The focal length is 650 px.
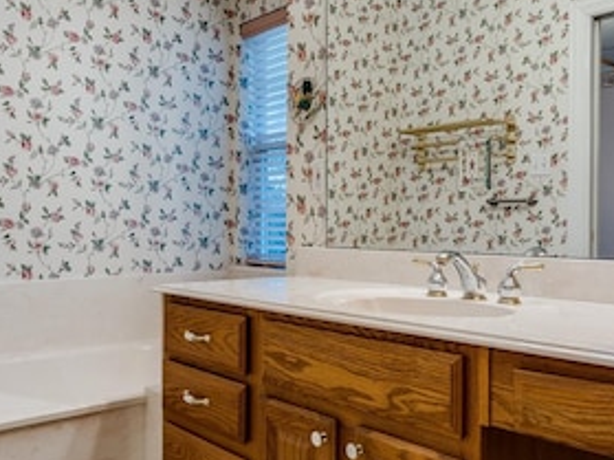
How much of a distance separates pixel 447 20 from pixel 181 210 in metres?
1.56

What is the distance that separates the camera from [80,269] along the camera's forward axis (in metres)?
2.66

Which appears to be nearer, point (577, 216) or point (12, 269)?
point (577, 216)

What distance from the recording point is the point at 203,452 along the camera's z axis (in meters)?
1.72

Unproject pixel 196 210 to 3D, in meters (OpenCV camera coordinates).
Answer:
(-0.52, -0.09, 3.02)

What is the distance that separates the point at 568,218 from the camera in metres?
1.57

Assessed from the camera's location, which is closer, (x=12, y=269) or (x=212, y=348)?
(x=212, y=348)

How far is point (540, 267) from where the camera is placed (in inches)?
62.6

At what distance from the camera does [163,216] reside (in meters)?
2.90

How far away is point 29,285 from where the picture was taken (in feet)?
8.27

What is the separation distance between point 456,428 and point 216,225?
2121 mm

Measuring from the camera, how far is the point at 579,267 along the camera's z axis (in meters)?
1.52

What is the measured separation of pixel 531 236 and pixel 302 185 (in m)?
0.88

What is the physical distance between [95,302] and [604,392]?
2.19 metres

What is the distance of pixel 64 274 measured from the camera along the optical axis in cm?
262

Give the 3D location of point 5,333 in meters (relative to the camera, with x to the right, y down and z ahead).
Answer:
(-1.16, 0.40, 2.46)

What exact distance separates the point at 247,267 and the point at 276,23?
3.68 ft

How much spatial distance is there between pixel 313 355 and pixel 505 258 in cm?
61

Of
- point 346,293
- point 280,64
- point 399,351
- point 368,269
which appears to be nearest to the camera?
point 399,351

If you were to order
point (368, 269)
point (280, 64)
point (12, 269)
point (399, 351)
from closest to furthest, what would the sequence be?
point (399, 351), point (368, 269), point (12, 269), point (280, 64)

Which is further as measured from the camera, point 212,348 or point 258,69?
point 258,69

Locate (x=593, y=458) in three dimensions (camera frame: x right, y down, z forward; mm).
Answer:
(621, 499, 1412)

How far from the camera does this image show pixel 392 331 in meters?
1.23
